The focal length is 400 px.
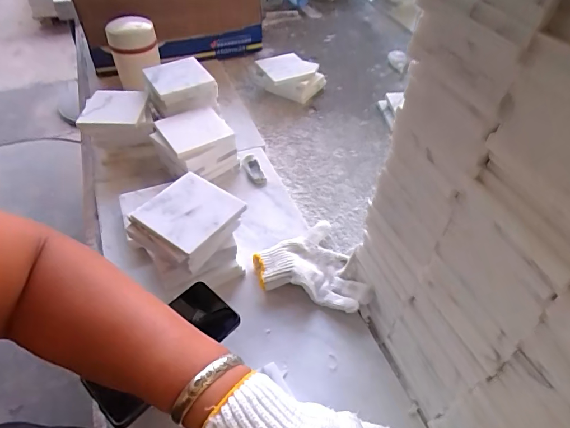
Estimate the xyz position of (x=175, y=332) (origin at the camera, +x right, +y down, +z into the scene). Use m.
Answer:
(-0.076, 0.082, 0.279)

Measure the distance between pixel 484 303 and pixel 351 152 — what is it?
0.498 m

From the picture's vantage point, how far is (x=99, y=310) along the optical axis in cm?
28.3

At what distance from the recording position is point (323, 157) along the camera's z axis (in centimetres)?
77.9

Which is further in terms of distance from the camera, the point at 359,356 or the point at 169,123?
the point at 169,123

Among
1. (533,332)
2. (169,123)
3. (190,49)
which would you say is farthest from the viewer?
(190,49)

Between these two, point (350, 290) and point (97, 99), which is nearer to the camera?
point (350, 290)

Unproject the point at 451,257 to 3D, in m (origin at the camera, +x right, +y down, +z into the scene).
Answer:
(0.146, 0.039, 0.354)

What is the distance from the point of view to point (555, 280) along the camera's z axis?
260mm

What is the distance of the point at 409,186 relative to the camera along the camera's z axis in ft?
1.267

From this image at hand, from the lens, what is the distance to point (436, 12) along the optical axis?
0.919 feet

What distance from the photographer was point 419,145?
1.154 ft

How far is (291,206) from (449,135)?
374 mm

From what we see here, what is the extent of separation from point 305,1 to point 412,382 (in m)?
1.144

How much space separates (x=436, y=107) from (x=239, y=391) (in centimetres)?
26.2

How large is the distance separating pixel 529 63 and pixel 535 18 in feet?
0.079

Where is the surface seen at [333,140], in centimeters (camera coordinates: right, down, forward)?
(9.9, -14.8, 81.2)

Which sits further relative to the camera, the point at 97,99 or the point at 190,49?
the point at 190,49

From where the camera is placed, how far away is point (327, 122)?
857 millimetres

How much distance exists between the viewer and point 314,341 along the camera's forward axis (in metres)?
0.512

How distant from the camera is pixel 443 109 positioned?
1.063 ft

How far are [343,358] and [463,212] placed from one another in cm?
25.6

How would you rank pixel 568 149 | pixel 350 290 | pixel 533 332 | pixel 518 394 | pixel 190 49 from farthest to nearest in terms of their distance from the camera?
pixel 190 49 > pixel 350 290 > pixel 518 394 > pixel 533 332 > pixel 568 149
